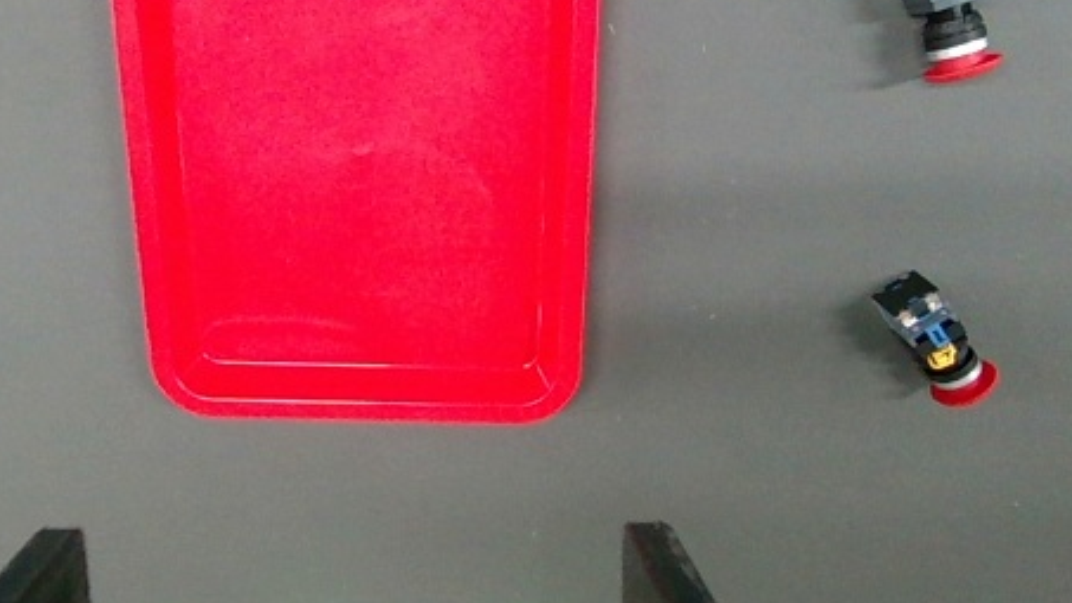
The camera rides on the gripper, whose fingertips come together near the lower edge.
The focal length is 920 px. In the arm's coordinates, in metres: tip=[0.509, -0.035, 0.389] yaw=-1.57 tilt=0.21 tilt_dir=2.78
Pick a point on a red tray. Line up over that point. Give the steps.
Red tray: pixel (353, 135)
Going straight down, the gripper lands at: (447, 160)
Gap right in the picture ≈ -0.054 m
Gap up in the picture ≈ 0.015 m
Picture right, in the arm's axes = (cos(yaw), sin(yaw)) = (cos(-1.57), sin(-1.57)) = (0.001, -1.000)
Picture up, in the arm's axes = (-sin(yaw), cos(yaw)) = (1.000, 0.001)
Move = gap right × picture right + gap up × picture up = -0.054 × (0.001, -1.000) + 0.015 × (1.000, 0.001) = (0.015, 0.054) m
Goal = tip + move = (0.509, -0.035) + (0.015, 0.054) = (0.524, 0.019) m
Length of the move = √(0.015² + 0.054²) = 0.056 m
Lined up already (within 0.02 m)? 0.056 ≥ 0.02, so no
